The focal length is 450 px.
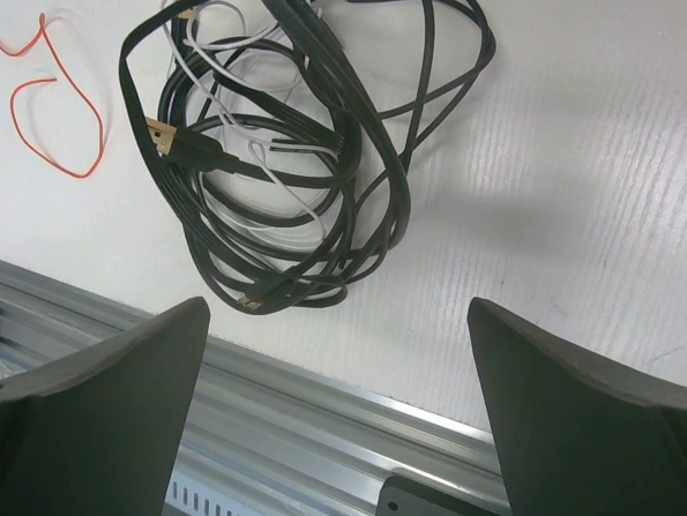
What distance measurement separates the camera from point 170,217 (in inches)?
12.41

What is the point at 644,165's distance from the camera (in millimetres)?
199

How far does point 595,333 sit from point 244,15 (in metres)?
0.259

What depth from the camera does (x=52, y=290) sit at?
388 millimetres

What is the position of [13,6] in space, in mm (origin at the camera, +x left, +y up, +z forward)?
(252, 192, 340)

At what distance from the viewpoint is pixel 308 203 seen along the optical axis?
269 mm

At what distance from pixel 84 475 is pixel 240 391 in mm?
250

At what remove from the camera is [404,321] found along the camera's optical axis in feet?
0.852

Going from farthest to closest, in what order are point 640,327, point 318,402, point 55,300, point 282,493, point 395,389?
point 55,300 > point 282,493 > point 318,402 > point 395,389 > point 640,327

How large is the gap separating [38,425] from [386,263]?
20.3 centimetres

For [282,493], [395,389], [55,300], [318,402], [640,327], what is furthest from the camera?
[55,300]

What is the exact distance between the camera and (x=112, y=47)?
0.308m

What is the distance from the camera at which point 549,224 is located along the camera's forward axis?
21.9cm

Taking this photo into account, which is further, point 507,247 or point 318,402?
point 318,402

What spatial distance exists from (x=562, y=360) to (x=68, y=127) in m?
0.376

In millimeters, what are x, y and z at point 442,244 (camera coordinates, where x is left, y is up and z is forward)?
(-53, 7, 242)

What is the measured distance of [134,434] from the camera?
0.323 feet

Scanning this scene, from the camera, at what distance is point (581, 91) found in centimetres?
20.4

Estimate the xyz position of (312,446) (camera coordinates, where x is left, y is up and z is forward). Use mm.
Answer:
(21, -128, 305)

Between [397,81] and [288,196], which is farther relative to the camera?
[288,196]

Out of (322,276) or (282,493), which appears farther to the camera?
(282,493)

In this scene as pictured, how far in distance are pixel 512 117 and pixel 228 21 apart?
0.175m

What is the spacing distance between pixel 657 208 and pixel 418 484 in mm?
202
